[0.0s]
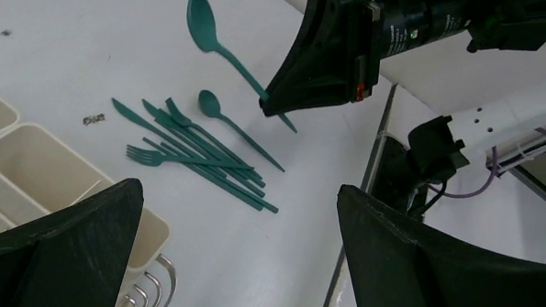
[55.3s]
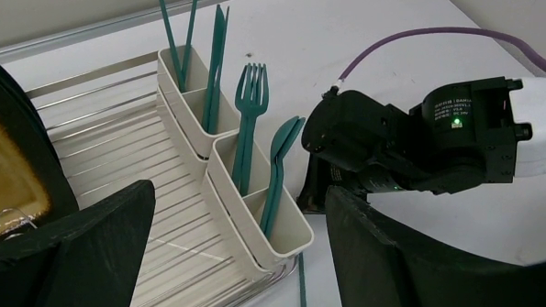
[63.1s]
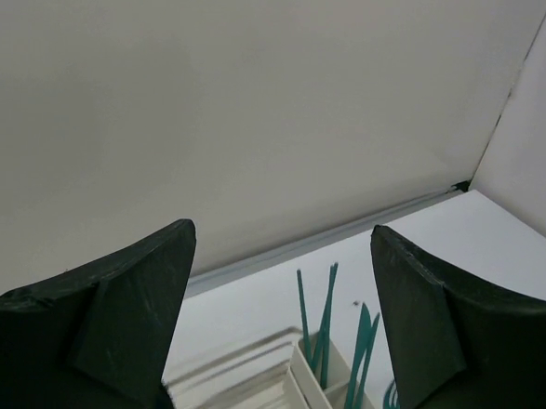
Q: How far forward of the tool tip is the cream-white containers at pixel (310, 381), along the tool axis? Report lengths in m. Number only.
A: 0.005
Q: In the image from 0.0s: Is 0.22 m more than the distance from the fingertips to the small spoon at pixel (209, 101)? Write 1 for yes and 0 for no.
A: 0
